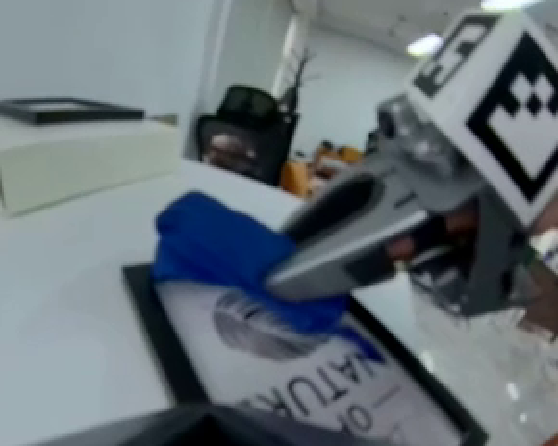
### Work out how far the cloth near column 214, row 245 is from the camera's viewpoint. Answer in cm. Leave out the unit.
16.8

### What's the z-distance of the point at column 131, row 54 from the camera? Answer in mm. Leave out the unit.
744

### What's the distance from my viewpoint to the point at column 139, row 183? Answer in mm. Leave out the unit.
313

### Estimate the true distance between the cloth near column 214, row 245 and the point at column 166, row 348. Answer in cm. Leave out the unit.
6.8

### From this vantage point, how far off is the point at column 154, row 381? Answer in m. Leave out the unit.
0.115

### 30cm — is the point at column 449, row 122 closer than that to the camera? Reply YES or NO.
YES

